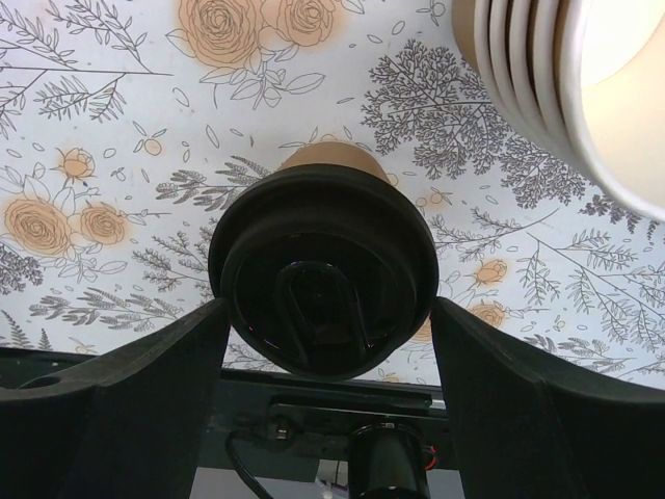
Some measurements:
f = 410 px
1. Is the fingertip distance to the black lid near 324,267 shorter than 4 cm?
yes
